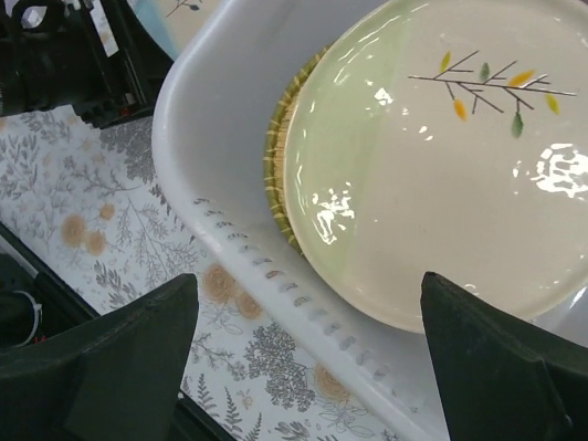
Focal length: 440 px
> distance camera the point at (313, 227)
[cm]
Approximately 29.4 centimetres.
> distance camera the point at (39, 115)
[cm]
Approximately 57.9 centimetres.
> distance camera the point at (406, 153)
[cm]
Approximately 26.7 centimetres.
